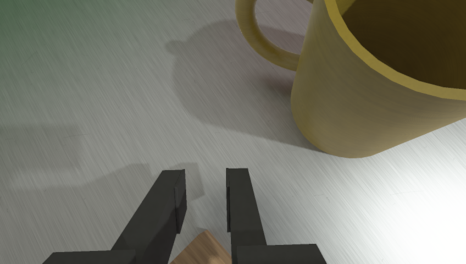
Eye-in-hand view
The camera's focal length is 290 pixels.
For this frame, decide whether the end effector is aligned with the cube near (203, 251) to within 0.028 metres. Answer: no
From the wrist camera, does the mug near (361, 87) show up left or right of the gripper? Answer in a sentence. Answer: Relative to my fingers, the mug near (361, 87) is on my right.
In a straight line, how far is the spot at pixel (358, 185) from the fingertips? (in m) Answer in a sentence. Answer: The straight-line distance between the gripper tips and the spot at pixel (358, 185) is 0.096 metres.
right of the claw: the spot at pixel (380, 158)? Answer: yes
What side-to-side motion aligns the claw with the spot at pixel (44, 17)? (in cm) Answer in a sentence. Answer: The lateral shift required before the jaws line up with the spot at pixel (44, 17) is 13.1 centimetres to the left.
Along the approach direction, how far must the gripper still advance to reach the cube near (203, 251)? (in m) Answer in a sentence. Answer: Counting only the direction the gripper points, the cube near (203, 251) is ahead of the jaw tips by 0.008 metres.
